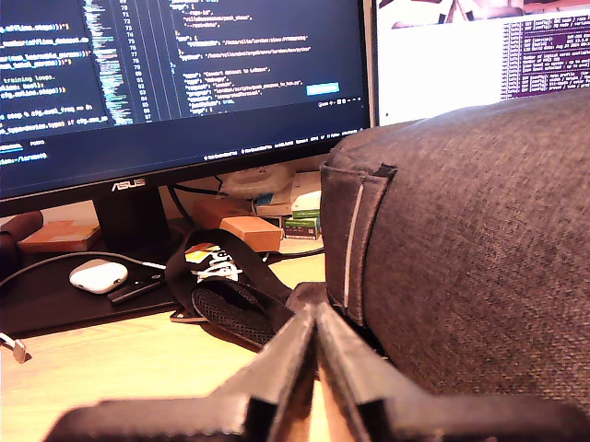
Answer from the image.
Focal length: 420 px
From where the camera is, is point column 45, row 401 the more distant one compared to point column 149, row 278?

no

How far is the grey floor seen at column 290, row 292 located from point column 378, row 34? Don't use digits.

not visible

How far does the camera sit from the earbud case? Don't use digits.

fifty centimetres

